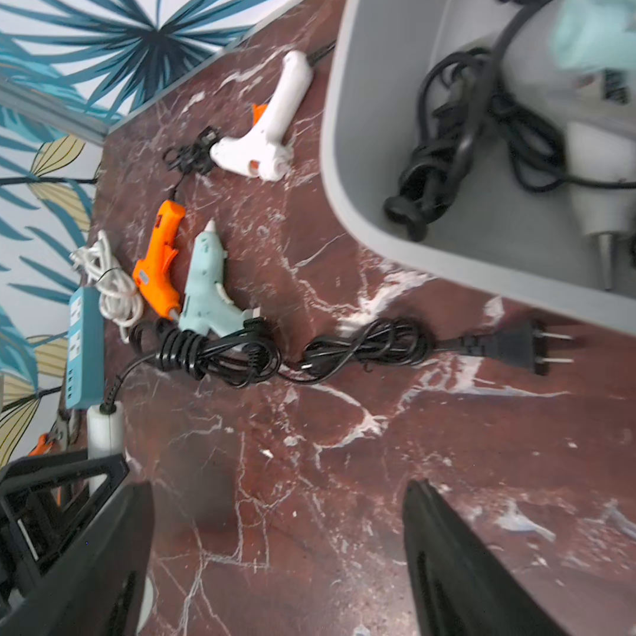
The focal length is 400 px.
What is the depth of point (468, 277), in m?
0.156
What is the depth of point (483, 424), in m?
0.224
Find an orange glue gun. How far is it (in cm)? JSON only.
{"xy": [151, 268], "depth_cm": 47.2}
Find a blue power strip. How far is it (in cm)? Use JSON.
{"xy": [85, 330], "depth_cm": 56.3}
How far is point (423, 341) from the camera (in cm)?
25.4
